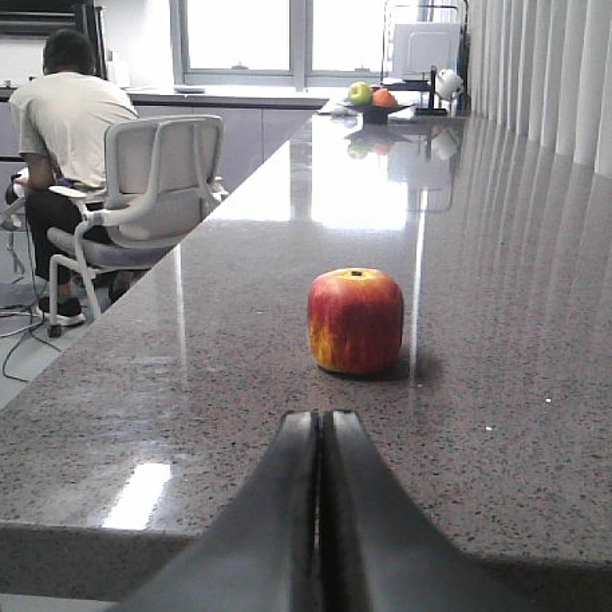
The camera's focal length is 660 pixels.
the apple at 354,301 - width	0.2 feet
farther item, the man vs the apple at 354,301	the man
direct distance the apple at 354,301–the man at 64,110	7.1 feet
